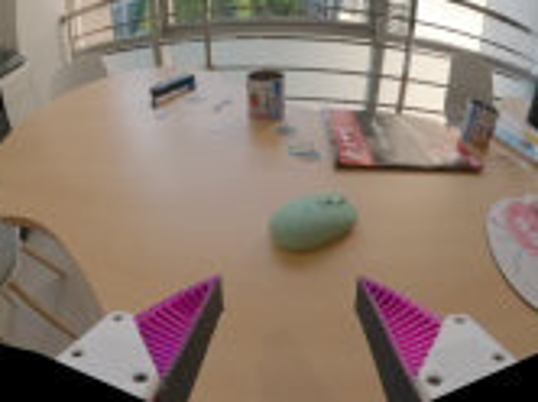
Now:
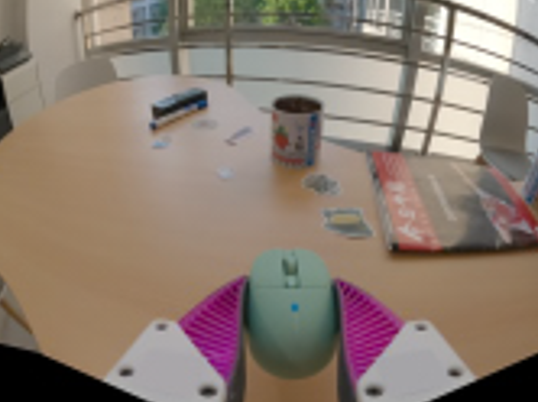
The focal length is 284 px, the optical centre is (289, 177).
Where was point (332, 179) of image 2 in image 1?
[294, 126]
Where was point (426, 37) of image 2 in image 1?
[391, 20]
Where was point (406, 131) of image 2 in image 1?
[377, 107]
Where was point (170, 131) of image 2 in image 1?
[167, 107]
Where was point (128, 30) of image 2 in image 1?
[110, 31]
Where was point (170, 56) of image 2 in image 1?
[153, 52]
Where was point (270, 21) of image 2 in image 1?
[246, 14]
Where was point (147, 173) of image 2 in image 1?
[154, 134]
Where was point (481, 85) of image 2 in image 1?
[446, 61]
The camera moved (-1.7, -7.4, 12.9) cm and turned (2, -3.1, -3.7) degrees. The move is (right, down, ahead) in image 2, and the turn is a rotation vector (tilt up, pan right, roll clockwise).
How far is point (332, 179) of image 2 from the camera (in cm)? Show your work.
In image 1: (294, 126)
Lens distortion: small
Corrected for the turn = (294, 126) rotated by (-2, 3.1, 3.7) degrees = (312, 137)
Shift in y = 137 - 179 = -42 px
Pixels from centre = 137 - 177 = -40 px
Depth = (focal length * move down - pixels from centre * move ahead) / shift = (284 * (-7.4) - (-40) * 12.9) / (-42) = (-2101.6 - (-516)) / (-42) = -1585.6 / (-42) = 37.8 cm
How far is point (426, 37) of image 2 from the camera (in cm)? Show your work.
In image 1: (391, 20)
Lens distortion: too large to triangulate
Depth by eye: about 138.9 cm
